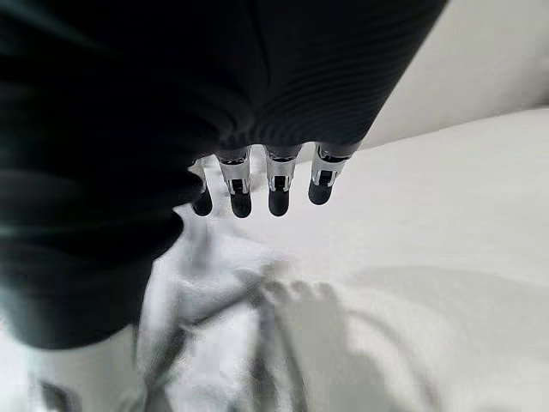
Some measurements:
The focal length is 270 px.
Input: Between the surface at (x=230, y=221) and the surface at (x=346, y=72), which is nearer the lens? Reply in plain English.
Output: the surface at (x=346, y=72)
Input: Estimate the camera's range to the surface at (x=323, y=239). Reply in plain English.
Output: About 26.9 cm.
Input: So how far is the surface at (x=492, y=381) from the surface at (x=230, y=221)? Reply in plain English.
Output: approx 27.1 cm
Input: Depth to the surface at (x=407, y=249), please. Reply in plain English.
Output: 23.6 cm, roughly.
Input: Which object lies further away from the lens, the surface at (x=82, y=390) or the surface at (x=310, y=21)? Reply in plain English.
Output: The surface at (x=82, y=390) is further.
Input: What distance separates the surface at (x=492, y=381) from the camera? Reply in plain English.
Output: That's 14.8 cm.
